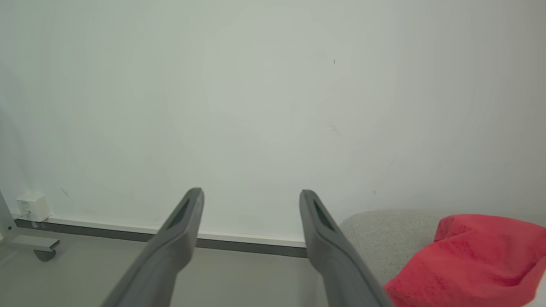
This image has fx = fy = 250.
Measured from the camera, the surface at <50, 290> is 600 millimeters away.
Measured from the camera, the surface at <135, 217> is 799 millimeters away.
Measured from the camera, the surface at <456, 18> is 563 millimeters away.
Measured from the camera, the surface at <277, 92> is 640 millimeters away.
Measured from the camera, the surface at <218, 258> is 775 millimeters away.
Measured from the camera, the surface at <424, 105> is 624 millimeters away.
